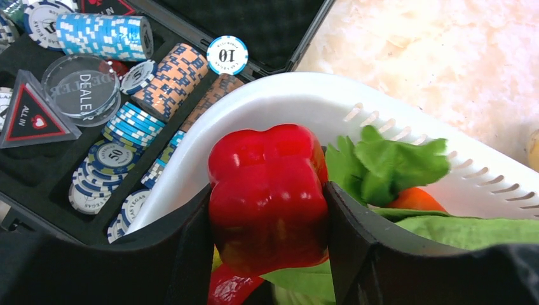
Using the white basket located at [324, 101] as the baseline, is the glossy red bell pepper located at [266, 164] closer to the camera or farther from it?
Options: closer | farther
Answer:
closer
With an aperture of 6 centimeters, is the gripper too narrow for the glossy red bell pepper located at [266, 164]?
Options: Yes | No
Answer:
No
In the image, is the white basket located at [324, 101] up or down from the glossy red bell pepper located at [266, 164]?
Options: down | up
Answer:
up
